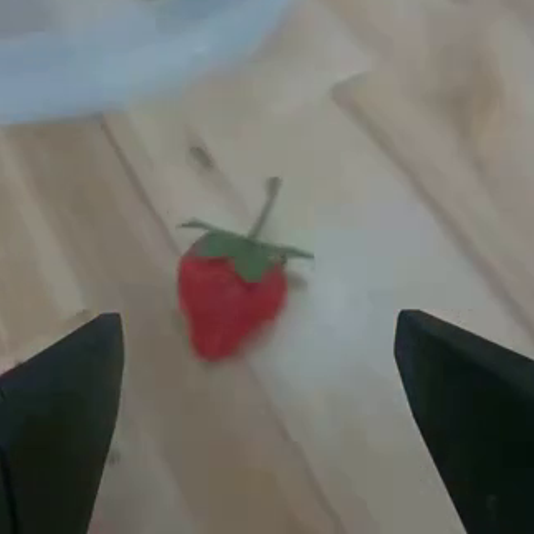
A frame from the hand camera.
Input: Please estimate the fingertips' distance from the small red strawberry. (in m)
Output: 0.050
